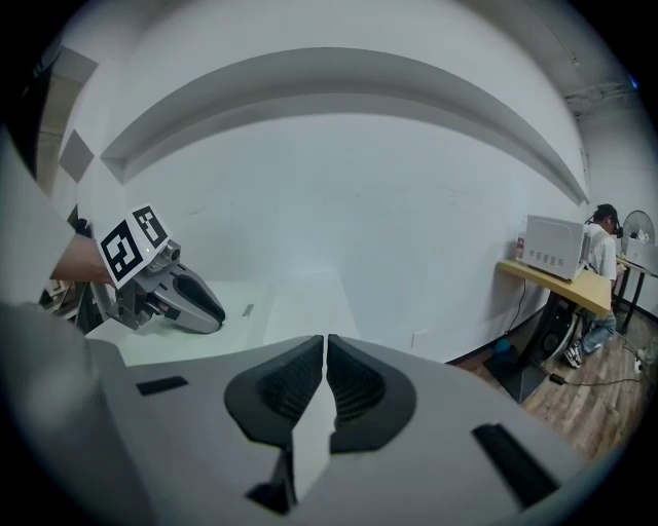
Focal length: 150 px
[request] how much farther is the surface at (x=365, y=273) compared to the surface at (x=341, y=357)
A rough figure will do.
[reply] The distance from the camera to the surface at (x=365, y=273) exceeds that to the surface at (x=341, y=357) by 19 inches.
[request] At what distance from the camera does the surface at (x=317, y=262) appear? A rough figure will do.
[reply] The surface at (x=317, y=262) has a depth from the camera of 22 inches.
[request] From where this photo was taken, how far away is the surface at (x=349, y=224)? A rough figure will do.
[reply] The surface at (x=349, y=224) lies at roughly 21 inches from the camera.
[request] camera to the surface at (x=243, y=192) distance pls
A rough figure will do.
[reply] From the lens, the surface at (x=243, y=192) is about 19 inches away.
